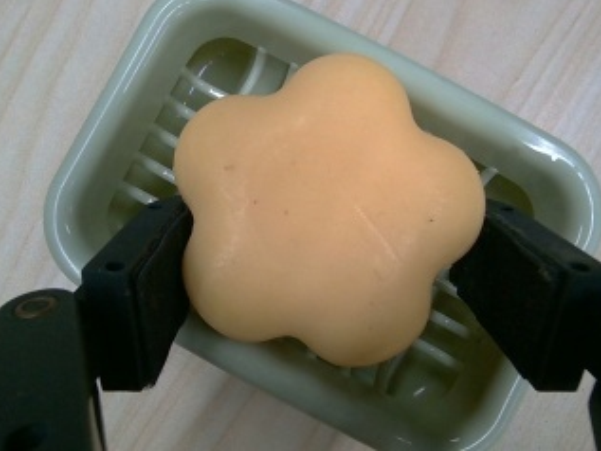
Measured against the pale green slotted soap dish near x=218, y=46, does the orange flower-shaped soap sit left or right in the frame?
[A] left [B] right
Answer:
B
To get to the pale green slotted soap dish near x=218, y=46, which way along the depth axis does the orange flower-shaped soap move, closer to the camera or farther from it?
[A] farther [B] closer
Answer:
A
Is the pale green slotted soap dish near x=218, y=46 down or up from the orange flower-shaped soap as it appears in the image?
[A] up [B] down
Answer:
A
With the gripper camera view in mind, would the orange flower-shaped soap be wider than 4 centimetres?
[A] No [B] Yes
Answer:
B
